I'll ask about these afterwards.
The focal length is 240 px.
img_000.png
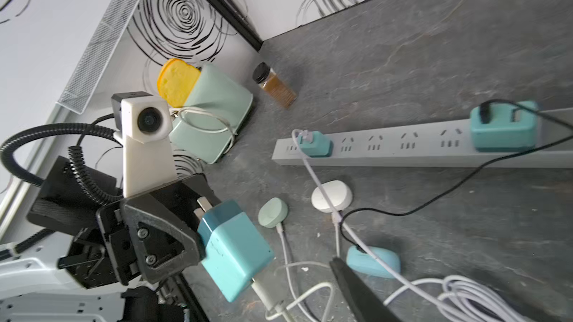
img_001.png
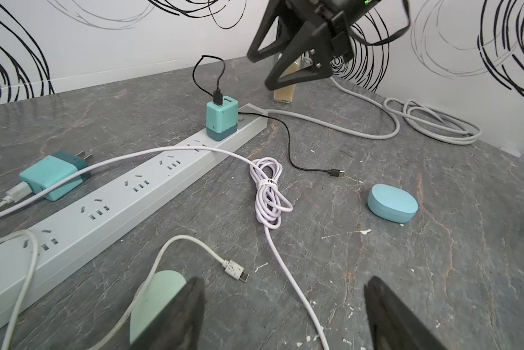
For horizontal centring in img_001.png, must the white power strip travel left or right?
right
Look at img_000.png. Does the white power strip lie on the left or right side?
right
